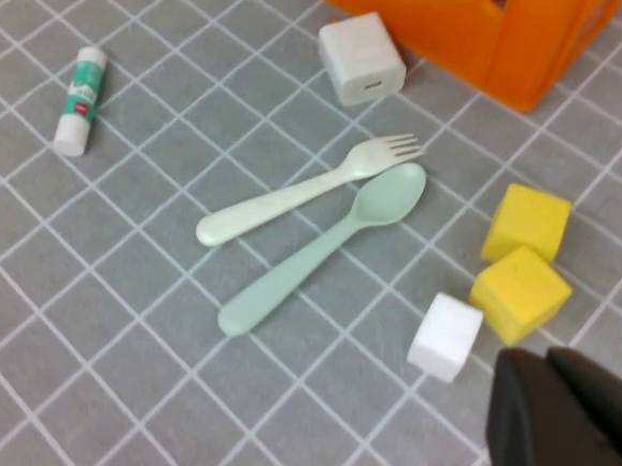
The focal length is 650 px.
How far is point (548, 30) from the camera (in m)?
0.385
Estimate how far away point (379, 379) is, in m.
0.371
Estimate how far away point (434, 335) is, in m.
0.345
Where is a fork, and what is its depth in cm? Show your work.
Location: (305, 193)
Edge pixels: (196, 235), (415, 138)
Size in the image = sqrt((415 - 196)^2 + (235 - 138)^2) = 240 px
True size ≈ 16.2 cm
Distance from the camera = focal length * true size / size in the image = 650 * 16.2 / 240 = 43.9 cm
